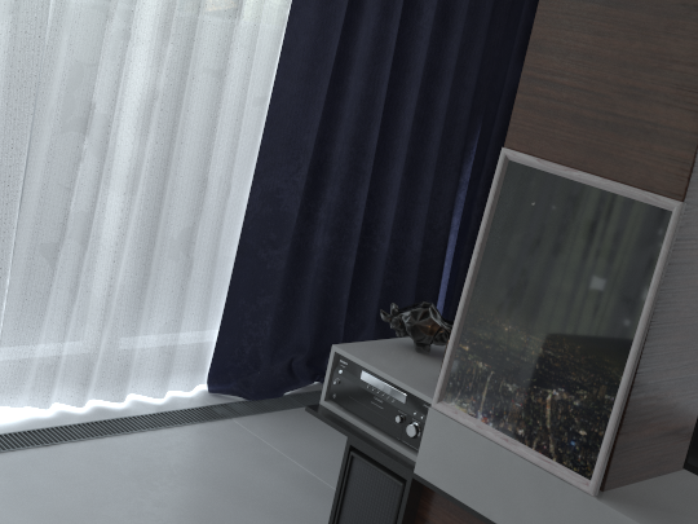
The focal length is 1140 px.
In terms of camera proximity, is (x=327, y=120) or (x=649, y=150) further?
(x=327, y=120)

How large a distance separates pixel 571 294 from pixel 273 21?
5.19ft

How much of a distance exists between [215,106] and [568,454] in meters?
1.64

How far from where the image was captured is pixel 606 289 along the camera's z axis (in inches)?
107

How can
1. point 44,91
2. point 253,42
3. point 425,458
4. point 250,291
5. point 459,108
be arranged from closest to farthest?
1. point 425,458
2. point 44,91
3. point 253,42
4. point 250,291
5. point 459,108

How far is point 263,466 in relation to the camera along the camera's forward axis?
144 inches

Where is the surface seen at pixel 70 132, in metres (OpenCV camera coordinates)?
(-0.84, -0.39, 3.38)

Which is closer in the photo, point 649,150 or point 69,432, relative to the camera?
point 649,150

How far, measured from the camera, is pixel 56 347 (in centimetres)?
360

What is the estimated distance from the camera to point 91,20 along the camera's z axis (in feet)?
10.9

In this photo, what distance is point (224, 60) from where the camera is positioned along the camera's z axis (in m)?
3.67

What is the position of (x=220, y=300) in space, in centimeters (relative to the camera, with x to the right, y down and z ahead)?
(-46, 14, 410)

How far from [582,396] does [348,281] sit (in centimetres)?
174

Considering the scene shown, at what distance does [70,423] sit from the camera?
363cm

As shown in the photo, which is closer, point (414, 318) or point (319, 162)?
point (414, 318)

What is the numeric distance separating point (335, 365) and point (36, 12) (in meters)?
1.34

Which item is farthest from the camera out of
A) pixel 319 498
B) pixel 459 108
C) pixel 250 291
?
pixel 459 108

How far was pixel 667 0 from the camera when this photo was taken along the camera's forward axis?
2602 millimetres

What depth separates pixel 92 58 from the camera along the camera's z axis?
3325mm

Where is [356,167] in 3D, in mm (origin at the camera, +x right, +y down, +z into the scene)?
(25, -352, 4266)

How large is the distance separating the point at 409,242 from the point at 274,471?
131 cm

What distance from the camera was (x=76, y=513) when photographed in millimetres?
3105

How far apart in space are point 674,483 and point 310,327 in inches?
71.6
